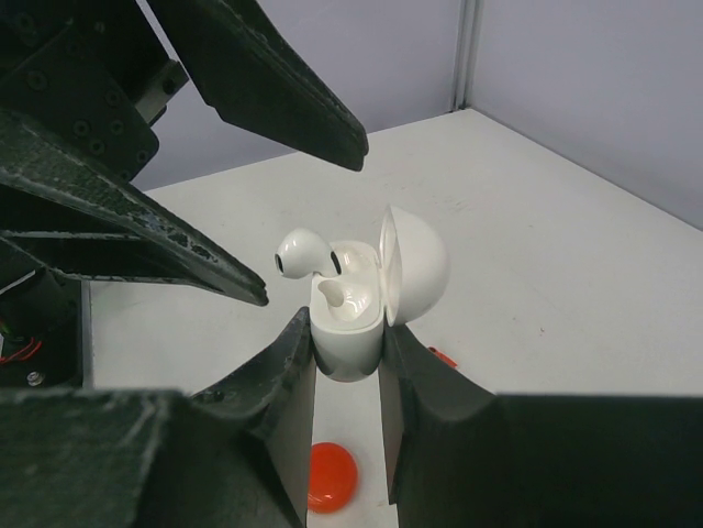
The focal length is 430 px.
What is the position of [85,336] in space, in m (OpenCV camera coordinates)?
(-0.276, 0.071, 0.435)

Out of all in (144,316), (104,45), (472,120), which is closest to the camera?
(104,45)

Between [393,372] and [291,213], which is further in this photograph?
[291,213]

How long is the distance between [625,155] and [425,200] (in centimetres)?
30.3

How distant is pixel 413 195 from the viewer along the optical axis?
61.4 centimetres

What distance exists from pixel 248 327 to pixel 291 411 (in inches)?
14.76

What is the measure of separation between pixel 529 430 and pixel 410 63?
87.9 cm

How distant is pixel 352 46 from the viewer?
0.743m

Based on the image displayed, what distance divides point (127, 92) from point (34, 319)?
369 millimetres

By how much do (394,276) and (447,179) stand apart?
22.08 inches

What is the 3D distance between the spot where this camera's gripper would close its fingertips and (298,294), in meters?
0.330

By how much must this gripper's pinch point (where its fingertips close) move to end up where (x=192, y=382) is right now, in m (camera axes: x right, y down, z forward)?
(-0.147, 0.089, 0.244)

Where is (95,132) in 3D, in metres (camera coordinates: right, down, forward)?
(-0.087, -0.045, 0.142)

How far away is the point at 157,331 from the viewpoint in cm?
44.1

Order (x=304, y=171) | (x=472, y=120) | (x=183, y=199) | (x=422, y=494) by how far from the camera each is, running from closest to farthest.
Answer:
1. (x=422, y=494)
2. (x=183, y=199)
3. (x=304, y=171)
4. (x=472, y=120)

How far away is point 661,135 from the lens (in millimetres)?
564

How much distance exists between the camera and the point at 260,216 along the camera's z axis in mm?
588

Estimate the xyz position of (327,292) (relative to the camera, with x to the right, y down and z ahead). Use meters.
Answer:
(-0.007, 0.007, 0.124)

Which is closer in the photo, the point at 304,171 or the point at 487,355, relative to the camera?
the point at 487,355

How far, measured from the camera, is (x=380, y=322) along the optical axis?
0.113 m

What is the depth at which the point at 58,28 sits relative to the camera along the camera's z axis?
12.4 centimetres

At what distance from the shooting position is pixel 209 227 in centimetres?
57.5

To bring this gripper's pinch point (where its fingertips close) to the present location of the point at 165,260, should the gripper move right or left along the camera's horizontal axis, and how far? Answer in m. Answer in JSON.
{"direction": "left", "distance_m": 0.054}

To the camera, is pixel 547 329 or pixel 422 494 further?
pixel 547 329

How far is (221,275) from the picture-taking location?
11.2 centimetres

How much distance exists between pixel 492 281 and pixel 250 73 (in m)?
0.400

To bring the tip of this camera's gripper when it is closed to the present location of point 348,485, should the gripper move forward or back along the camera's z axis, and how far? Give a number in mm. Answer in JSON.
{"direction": "forward", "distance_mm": 156}
